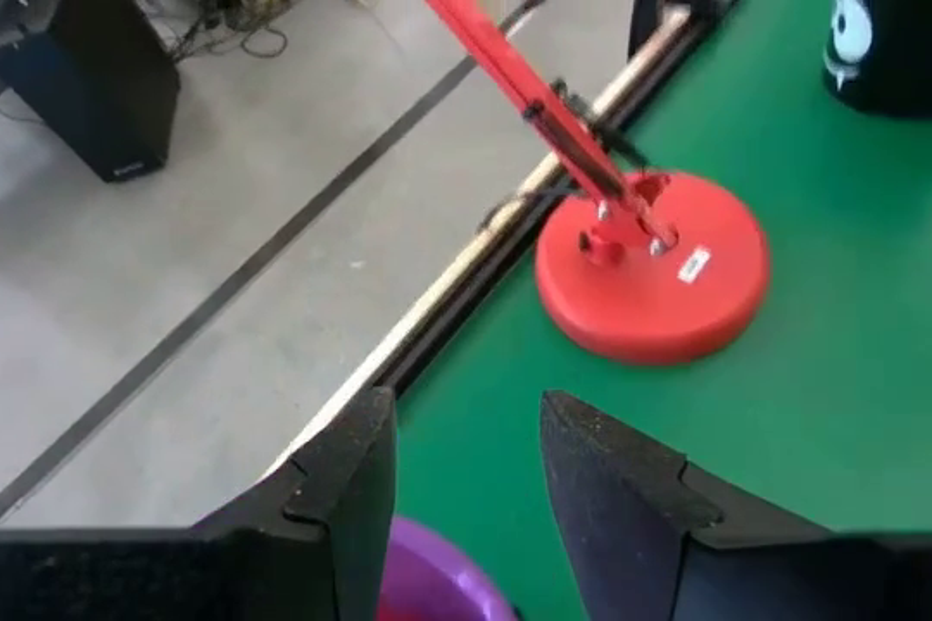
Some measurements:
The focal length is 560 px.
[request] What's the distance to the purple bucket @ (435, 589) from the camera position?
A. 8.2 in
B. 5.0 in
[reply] A
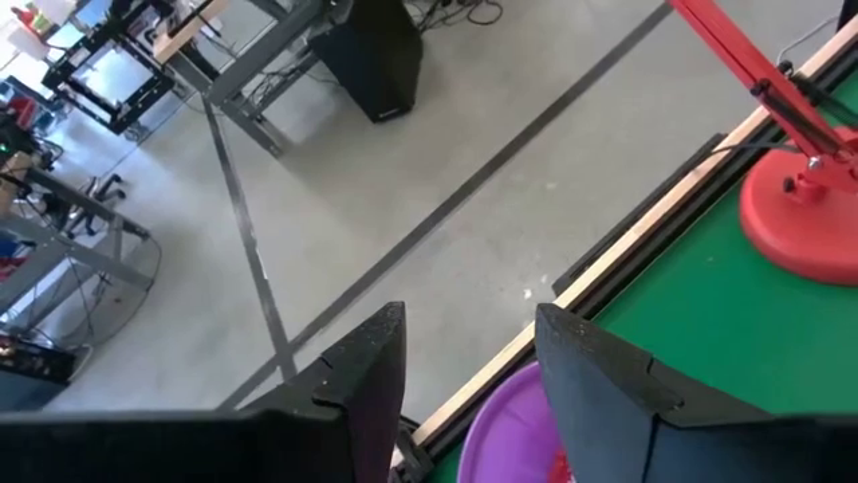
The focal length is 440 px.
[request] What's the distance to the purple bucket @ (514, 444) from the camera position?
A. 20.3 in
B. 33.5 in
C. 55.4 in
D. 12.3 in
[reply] D
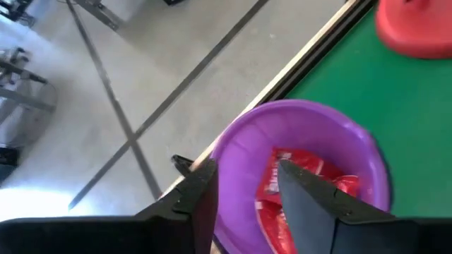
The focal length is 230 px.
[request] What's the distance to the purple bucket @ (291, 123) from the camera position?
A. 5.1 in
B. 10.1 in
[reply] B
